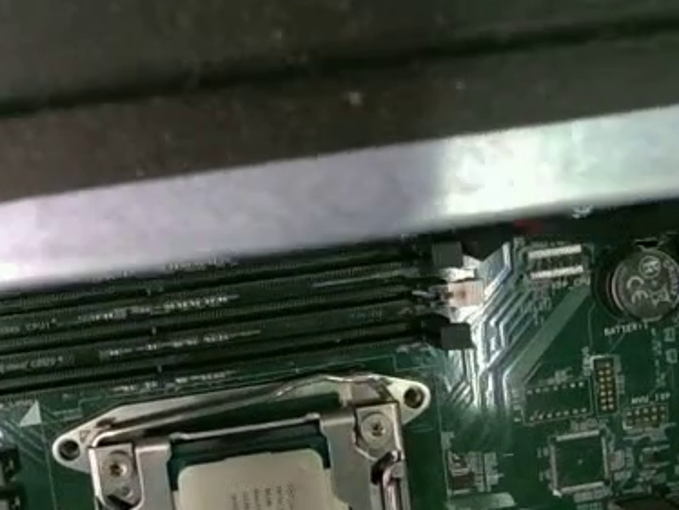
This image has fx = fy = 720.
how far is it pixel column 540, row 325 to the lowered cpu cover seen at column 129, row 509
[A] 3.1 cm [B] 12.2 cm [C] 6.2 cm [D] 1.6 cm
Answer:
B
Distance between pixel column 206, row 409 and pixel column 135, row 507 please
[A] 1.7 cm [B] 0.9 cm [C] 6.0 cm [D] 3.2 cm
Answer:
D
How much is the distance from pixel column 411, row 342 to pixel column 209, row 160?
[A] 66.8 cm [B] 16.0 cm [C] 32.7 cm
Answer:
B
